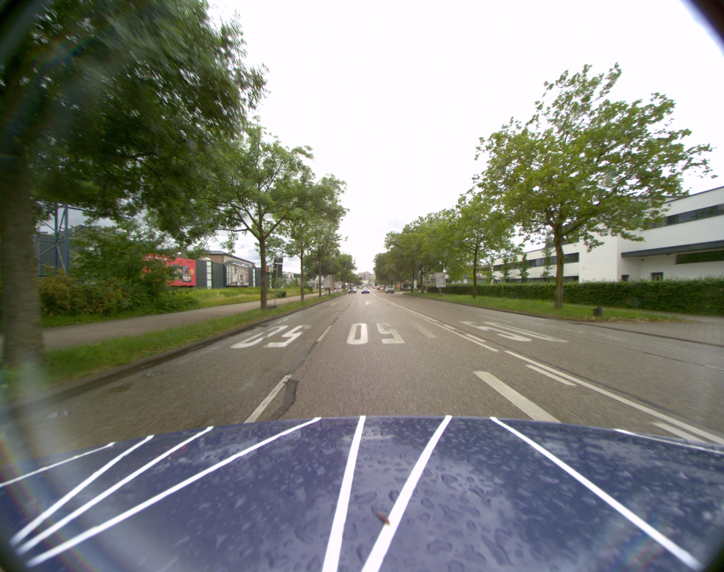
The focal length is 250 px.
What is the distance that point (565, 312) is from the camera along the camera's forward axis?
541 inches

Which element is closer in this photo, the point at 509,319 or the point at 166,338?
the point at 166,338

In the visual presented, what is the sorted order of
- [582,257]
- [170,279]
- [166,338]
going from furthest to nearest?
[582,257], [170,279], [166,338]

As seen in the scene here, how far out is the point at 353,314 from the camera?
15.3m

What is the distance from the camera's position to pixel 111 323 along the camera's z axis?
1117 centimetres

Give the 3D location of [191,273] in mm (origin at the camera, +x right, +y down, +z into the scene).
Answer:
(-21232, -1906, 31448)

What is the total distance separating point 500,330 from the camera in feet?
30.8

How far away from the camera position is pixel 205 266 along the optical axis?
3496 cm

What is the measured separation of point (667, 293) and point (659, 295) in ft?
1.07

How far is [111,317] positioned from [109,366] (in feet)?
29.7

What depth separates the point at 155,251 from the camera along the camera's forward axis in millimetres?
14511

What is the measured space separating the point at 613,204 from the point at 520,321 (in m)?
7.92

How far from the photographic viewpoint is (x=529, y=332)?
30.5ft

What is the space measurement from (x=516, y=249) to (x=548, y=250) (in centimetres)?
2103

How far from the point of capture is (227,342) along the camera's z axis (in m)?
8.37

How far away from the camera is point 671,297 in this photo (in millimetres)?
13060

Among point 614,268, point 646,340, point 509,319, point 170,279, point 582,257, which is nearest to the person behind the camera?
point 646,340

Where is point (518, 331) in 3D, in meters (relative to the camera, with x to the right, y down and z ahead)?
(5.79, 1.58, 9.51)

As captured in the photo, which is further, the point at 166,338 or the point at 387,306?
the point at 387,306

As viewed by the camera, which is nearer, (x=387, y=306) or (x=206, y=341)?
(x=206, y=341)

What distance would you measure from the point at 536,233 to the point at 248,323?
64.3ft

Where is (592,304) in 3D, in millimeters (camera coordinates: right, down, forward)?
(15785, 1060, 17519)

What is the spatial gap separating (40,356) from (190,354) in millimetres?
2693
